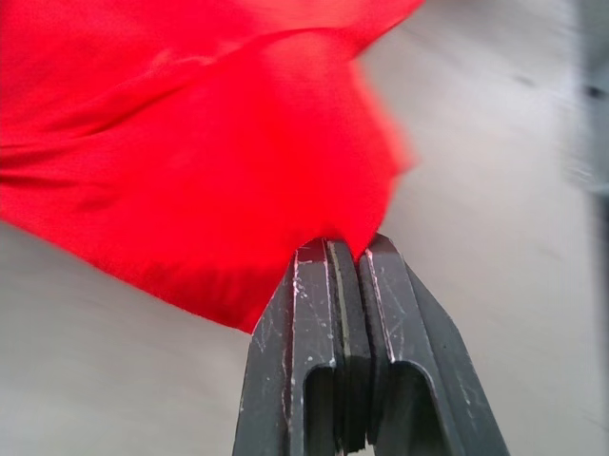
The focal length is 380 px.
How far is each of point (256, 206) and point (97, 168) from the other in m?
0.052

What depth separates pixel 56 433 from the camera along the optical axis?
3.68 inches

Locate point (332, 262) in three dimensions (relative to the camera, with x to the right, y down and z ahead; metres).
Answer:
(0.005, 0.007, 0.073)

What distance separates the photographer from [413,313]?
63 millimetres

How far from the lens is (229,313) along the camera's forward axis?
0.106 meters

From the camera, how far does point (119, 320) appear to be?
0.348 ft

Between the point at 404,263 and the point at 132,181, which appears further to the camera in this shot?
the point at 132,181

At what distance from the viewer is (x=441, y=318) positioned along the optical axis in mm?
63

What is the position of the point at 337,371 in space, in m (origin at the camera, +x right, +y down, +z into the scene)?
(0.005, 0.022, 0.056)

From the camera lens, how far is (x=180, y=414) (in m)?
0.102

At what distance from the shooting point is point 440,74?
214 millimetres

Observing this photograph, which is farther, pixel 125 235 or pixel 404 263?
pixel 125 235

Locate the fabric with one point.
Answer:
(191, 153)

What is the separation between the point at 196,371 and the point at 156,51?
113mm

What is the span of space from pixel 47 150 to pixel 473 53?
0.240 m

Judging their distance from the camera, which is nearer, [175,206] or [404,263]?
[404,263]

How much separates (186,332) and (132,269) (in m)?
0.024

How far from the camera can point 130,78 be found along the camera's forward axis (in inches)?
5.21
